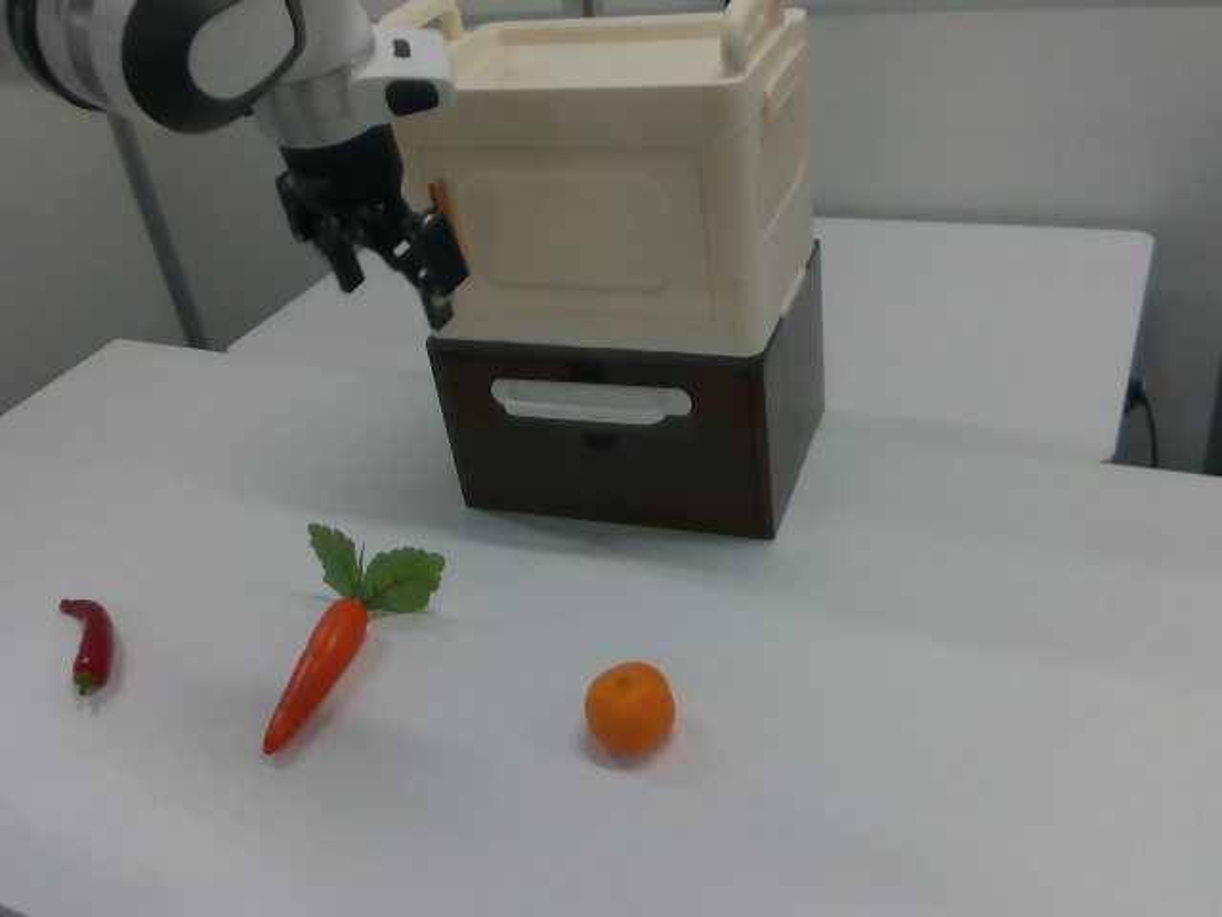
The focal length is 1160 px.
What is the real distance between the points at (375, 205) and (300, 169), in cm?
5.6
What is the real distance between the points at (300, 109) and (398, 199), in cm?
10.0
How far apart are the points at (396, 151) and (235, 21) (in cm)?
17.8
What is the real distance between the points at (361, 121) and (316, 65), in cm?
4.6
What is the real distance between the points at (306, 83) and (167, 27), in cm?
11.4
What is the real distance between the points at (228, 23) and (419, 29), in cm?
17.7
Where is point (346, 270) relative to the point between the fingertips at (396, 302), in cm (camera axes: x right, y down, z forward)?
-3.9, -2.6, 0.4
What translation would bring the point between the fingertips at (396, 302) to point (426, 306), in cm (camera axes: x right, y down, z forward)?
3.1, 0.9, -4.5
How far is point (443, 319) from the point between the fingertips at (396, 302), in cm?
5.8
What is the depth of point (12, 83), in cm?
66.5
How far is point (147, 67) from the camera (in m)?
0.60
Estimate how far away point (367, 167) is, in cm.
76.2
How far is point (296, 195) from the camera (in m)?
0.84
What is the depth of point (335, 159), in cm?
74.9
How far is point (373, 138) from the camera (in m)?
0.76
